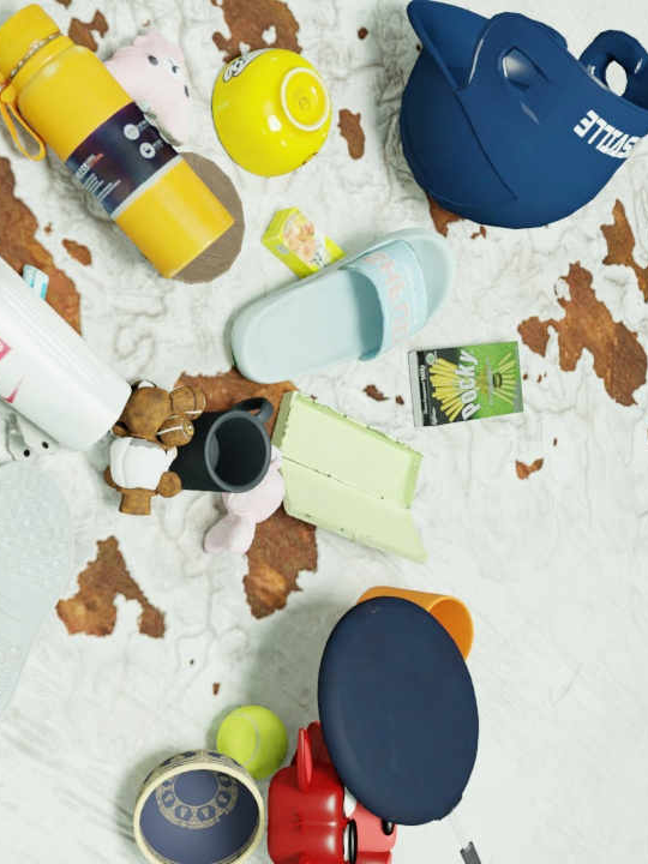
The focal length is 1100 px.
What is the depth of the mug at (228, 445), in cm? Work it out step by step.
Edges: (170, 466), (268, 466)
True size ≈ 8.8 cm
Size in pixels = 268 - 170 = 98 px
Distance = focal length × true size / size in pixels = 1100 × 8.8 / 98 = 98.8 cm
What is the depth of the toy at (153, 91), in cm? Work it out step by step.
Edges: (120, 47), (192, 133)
True size ≈ 9.7 cm
Size in pixels = √((192 - 120)² + (133 - 47)²) = 112 px
Distance = focal length × true size / size in pixels = 1100 × 9.7 / 112 = 95.3 cm
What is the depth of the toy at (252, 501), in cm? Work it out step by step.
Edges: (280, 451), (206, 552)
True size ≈ 11.4 cm
Size in pixels = √((280 - 206)² + (552 - 451)²) = 125 px
Distance = focal length × true size / size in pixels = 1100 × 11.4 / 125 = 100.3 cm
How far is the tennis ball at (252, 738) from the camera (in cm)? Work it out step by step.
Edges: (224, 716), (284, 760)
True size ≈ 6.8 cm
Size in pixels = √((284 - 224)² + (760 - 716)²) = 74 px
Distance = focal length × true size / size in pixels = 1100 × 6.8 / 74 = 101.1 cm
